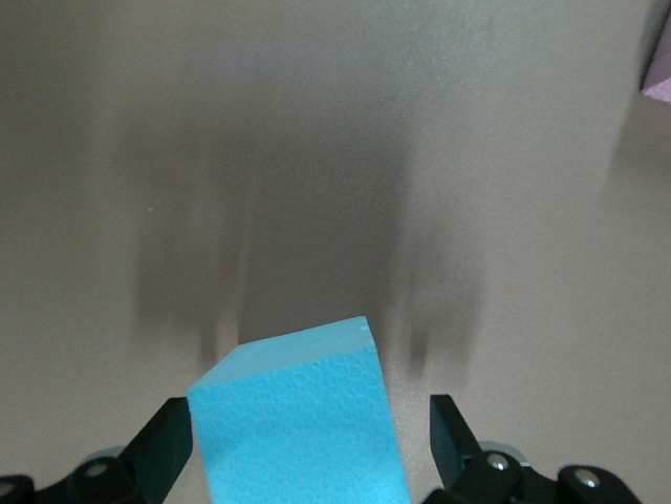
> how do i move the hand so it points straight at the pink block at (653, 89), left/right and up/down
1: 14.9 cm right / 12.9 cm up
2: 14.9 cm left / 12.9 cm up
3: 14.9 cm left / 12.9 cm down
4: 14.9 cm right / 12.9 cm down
1
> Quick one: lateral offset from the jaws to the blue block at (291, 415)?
0.3 cm left.
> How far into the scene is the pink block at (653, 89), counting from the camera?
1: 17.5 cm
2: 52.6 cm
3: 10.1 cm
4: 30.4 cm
1
